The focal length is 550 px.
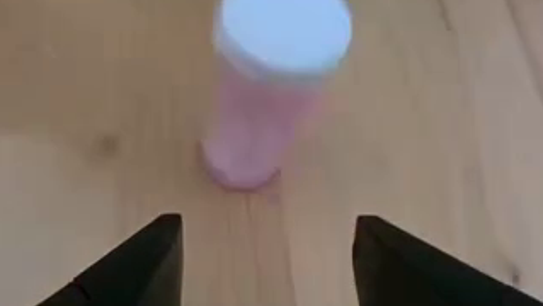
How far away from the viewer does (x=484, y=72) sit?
197 millimetres

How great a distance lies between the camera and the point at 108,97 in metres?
0.162

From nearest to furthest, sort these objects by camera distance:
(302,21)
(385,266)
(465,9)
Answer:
1. (385,266)
2. (302,21)
3. (465,9)

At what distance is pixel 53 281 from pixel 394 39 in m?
0.135

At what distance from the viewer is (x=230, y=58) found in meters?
0.106

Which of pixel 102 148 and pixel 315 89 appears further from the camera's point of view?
pixel 102 148

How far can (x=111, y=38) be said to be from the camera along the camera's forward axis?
172mm

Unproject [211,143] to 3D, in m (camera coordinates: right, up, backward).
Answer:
(-0.016, 0.003, -0.148)

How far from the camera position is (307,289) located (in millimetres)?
147

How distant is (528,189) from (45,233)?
0.143 meters

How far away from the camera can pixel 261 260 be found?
0.148 m

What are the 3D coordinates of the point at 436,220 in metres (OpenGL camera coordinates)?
(0.047, -0.020, -0.166)

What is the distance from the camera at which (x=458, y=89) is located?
0.191m

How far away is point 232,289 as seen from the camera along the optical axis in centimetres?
14.3

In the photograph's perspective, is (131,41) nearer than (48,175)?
No

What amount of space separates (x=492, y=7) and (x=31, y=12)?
6.48 inches

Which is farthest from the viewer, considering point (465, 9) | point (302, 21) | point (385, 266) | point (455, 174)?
point (465, 9)

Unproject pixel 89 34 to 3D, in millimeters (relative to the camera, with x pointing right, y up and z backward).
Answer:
(-58, 38, -171)

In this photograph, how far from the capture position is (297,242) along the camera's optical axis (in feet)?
0.502

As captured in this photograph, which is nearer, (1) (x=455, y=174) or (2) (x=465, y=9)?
(1) (x=455, y=174)

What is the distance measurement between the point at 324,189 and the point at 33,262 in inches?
3.24

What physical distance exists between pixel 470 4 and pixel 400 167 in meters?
0.079
